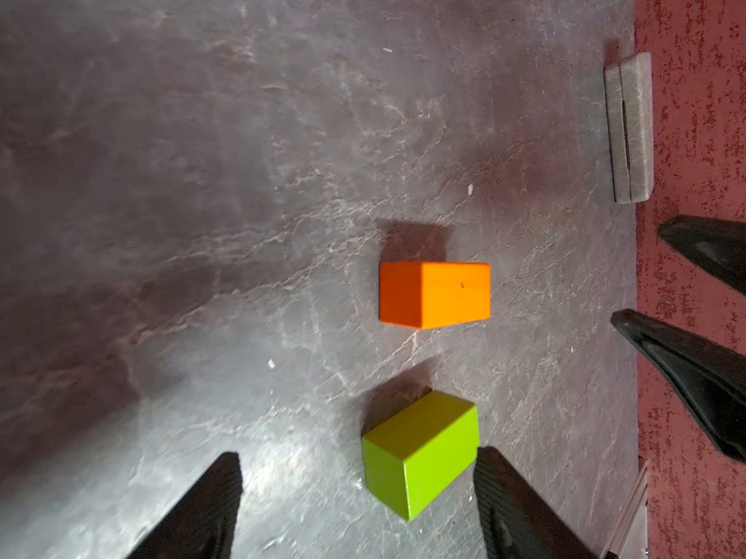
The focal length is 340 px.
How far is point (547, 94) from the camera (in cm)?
30.9
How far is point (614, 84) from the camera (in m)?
0.40
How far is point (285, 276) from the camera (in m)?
0.14
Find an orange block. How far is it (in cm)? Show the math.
Pixel: (435, 294)
Opposite edges: (434, 328), (435, 262)
Span in pixels = sqrt((435 - 434)^2 + (328 - 262)^2) = 66 px
Real span: about 3.0 cm
Depth = focal length * real span / span in pixels = 340 * 3.0 / 66 = 15.5 cm
